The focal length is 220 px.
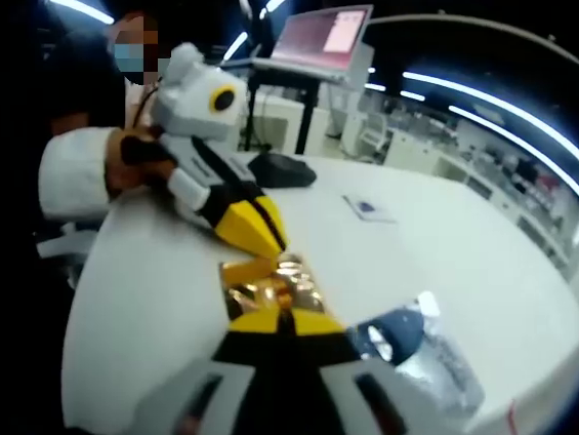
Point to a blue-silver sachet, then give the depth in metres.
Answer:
(412, 338), 0.118 metres

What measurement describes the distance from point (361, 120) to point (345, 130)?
44.7cm

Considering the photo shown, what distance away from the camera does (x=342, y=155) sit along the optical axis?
3.40m

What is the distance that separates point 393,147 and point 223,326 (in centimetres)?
307.0

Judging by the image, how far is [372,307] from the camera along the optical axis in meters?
0.15

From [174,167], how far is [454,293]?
28.9 centimetres

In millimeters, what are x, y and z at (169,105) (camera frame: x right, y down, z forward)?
(-96, -90, 135)

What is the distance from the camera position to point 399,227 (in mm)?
259

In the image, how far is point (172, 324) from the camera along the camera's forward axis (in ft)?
0.34

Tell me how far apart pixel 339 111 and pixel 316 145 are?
2.62 m

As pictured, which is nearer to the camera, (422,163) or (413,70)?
(422,163)

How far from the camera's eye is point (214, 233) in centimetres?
18.3

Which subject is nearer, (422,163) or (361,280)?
(361,280)

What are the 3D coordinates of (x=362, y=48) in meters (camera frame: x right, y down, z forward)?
(1.569, -3.605, 3.343)

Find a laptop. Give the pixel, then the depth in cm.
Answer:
(325, 35), 43.2 cm

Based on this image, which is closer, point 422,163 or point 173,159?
point 173,159

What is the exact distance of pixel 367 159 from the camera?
3272 millimetres

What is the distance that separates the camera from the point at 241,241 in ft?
0.52

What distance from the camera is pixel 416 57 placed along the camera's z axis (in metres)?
3.00
